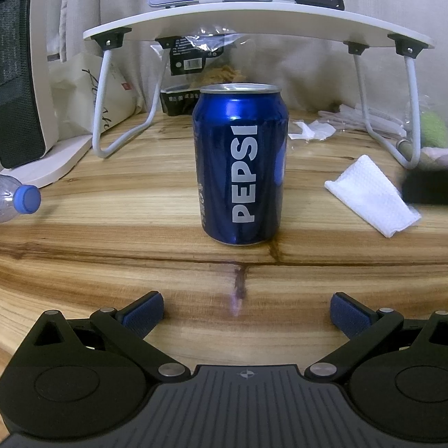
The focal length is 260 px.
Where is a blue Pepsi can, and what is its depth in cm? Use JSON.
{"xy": [240, 122], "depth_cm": 13.6}
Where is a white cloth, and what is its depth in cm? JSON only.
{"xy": [363, 187], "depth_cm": 24.8}
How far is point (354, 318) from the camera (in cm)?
11.0
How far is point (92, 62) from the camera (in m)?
0.395
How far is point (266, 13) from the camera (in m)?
0.219
